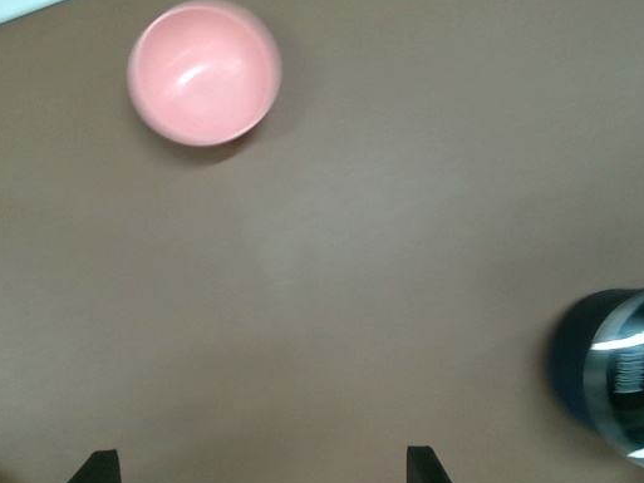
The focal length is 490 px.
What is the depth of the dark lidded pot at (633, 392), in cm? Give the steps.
Real size ≈ 15.3 cm
Opposite edges: (621, 290), (621, 451)
Size in pixels = 451 − 290 = 161 px
Depth = focal length × real size ÷ size in pixels = 490 × 15.3 ÷ 161 = 46.6 cm
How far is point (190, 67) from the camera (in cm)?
49.5
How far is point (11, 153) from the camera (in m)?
0.500
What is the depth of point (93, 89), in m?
0.504
